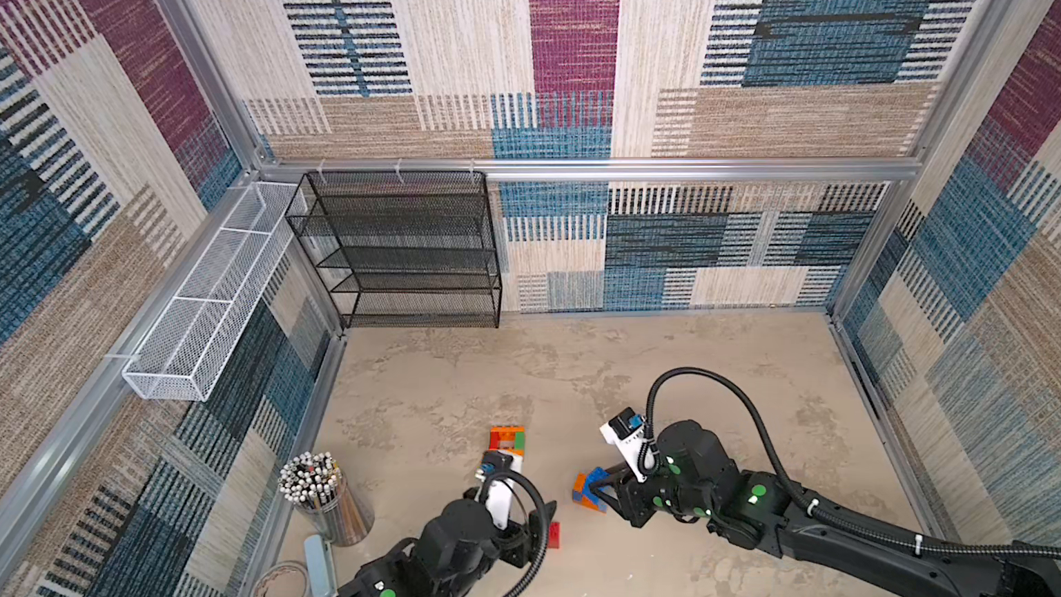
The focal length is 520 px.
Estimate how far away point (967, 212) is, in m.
0.865
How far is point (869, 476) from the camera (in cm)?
97.4
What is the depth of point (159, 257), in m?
0.740
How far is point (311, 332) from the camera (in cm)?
116.5
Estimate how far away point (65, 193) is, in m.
0.600
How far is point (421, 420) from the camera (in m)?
1.062
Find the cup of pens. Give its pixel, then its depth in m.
(316, 484), 0.766 m
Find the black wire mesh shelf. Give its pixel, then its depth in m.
(393, 249), 1.120 m
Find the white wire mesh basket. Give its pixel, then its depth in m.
(183, 355), 0.716 m
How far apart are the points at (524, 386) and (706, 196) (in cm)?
53.5
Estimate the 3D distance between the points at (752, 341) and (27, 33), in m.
1.220
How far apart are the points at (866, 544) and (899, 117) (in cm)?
79.6
